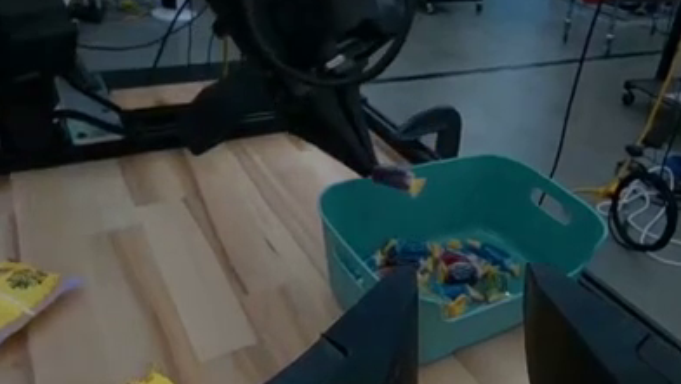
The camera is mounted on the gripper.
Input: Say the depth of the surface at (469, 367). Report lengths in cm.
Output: about 39.5cm
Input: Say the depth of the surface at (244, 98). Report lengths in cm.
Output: about 33.3cm
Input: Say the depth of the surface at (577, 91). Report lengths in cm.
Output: about 332.0cm
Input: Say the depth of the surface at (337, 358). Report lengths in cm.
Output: about 6.8cm
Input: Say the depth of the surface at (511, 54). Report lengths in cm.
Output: about 375.7cm
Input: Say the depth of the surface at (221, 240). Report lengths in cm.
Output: about 50.8cm
